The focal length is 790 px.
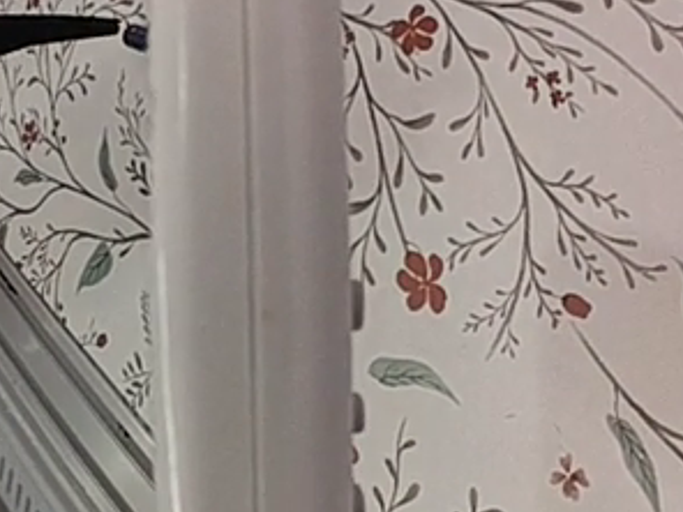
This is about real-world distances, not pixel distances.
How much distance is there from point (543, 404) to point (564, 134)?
0.230 feet

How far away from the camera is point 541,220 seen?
202 millimetres

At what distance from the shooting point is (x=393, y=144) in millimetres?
233

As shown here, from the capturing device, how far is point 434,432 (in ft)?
0.73

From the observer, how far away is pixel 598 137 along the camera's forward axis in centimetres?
19.2

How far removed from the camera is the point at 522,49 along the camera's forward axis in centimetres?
20.5

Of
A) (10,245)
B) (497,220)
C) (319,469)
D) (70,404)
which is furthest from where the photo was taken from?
(10,245)

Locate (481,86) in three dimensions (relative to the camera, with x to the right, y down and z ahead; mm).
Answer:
(39, -47, 214)

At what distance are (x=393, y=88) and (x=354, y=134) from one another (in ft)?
0.07

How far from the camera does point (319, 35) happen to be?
0.06 metres

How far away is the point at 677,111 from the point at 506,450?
0.10 metres

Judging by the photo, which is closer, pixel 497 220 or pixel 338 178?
pixel 338 178

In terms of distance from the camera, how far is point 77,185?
346 millimetres

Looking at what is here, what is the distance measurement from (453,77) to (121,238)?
0.549 feet

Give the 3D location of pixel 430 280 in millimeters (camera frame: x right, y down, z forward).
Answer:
(25, 7, 225)

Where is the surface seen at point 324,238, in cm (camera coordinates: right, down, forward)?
(-0.1, -0.1, 6.1)

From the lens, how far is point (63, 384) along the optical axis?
1.169ft

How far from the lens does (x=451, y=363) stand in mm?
221

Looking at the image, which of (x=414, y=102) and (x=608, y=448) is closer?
(x=608, y=448)

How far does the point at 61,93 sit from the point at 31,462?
0.19 metres

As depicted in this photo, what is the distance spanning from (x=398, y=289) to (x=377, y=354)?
0.069ft

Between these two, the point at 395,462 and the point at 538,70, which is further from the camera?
the point at 395,462

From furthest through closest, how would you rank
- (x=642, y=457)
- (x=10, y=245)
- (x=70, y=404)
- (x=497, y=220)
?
(x=10, y=245), (x=70, y=404), (x=497, y=220), (x=642, y=457)
